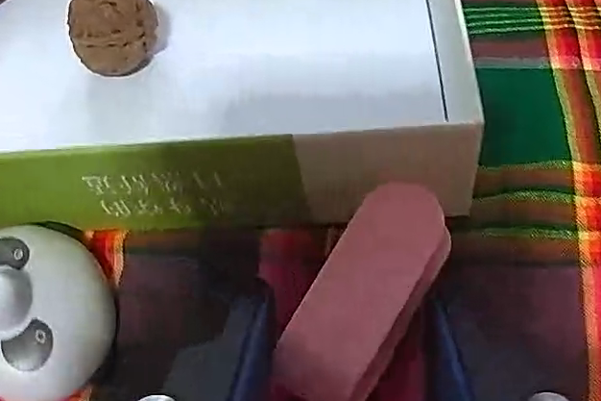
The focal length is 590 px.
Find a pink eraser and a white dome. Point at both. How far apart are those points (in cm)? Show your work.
Pink eraser: pixel (363, 307), depth ≈ 10.9 cm
White dome: pixel (36, 316), depth ≈ 11.5 cm
Offset across the image ≈ 7.2 cm
Depth offset = 11.5 - 10.9 = 0.6 cm
Distance = √(offset across the image² + depth offset²) = √(7.2² + 0.6²) = 7.2 cm
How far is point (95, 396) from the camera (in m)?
0.120
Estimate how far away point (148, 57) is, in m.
0.183
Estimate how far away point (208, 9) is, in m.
0.195
